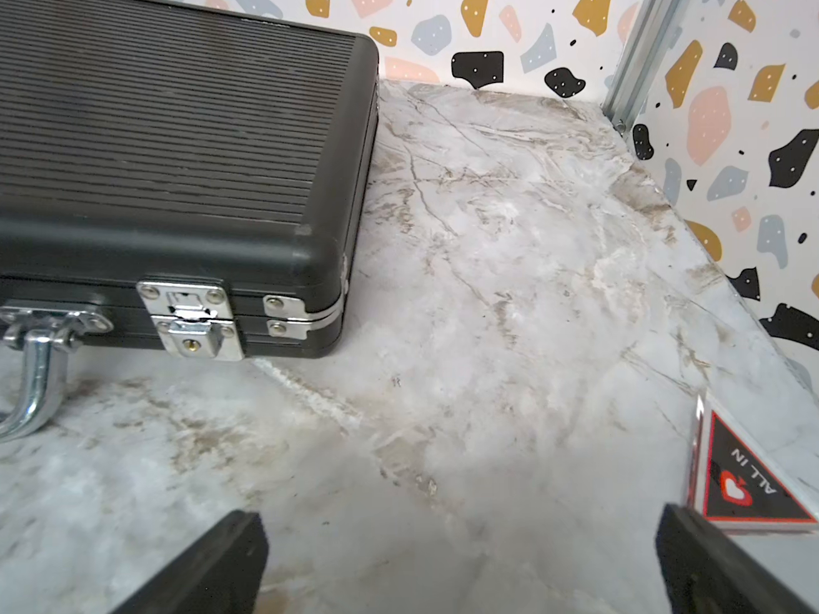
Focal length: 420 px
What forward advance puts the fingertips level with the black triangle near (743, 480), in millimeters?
70
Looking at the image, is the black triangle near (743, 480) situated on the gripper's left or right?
right
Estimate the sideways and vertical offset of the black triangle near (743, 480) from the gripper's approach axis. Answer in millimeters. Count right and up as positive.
(123, -66)
